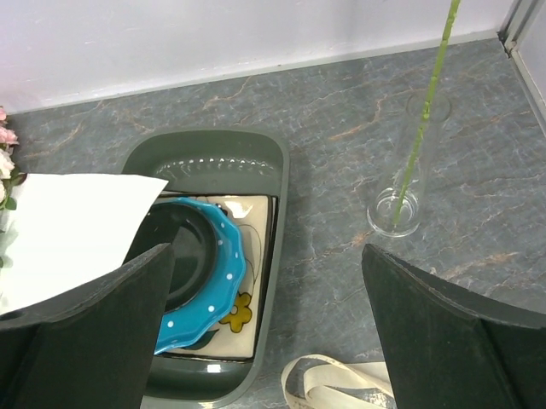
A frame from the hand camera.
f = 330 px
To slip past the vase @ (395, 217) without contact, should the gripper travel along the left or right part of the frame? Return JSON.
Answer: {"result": "left"}
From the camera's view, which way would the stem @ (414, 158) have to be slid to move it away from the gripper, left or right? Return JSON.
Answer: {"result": "right"}
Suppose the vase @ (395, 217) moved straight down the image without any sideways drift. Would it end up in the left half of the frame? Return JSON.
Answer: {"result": "no"}
